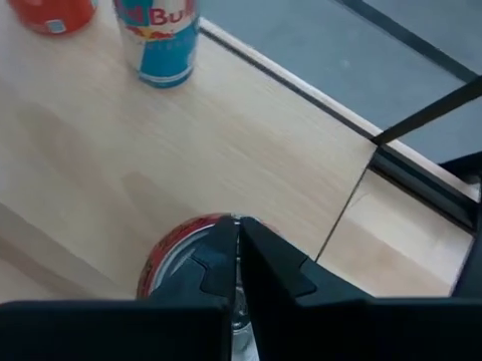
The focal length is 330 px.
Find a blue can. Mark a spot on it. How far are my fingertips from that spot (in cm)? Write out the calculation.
Where the fingertips would meet: at (244, 233), depth ≈ 10.9 cm
Blue can: at (158, 21), depth ≈ 17.9 cm
Forward = object depth - fingertip depth = 17.9 - 10.9 = 7.0 cm
Right of the fingertips ≈ -4.1 cm
Down from the fingertips ≈ -10.5 cm
Distance = sqrt(forward^2 + right^2 + down^2) = sqrt(7.0^2 + (-4.1)^2 + (-10.5)^2) = 13.3 cm
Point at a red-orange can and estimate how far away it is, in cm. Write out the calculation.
Location: (52, 16)
Edges: (18, 17), (90, 17)
Size in the image = 90 - 18 = 72 px
Real size ≈ 5.1 cm
Distance = focal length * real size / size in the image = 330 * 5.1 / 72 = 23.4 cm
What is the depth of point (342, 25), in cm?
137.5
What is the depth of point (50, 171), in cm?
23.1
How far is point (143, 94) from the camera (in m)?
0.25
